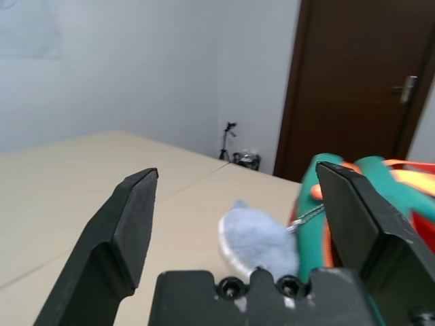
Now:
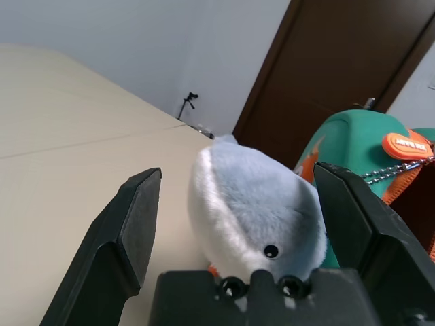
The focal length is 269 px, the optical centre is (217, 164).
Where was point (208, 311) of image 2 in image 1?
on the gripper
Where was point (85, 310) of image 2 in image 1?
on the gripper
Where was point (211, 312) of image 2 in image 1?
on the gripper
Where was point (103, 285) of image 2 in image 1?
on the gripper
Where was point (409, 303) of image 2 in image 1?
on the gripper
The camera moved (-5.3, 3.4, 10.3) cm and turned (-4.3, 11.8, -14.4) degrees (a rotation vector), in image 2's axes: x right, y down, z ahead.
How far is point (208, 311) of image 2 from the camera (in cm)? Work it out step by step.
Match in image 1: it moves with the camera, so can't triangulate
Estimated depth ≈ 5.5 cm
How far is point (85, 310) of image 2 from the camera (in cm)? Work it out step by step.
Match in image 1: it moves with the camera, so can't triangulate
Estimated depth ≈ 6.5 cm
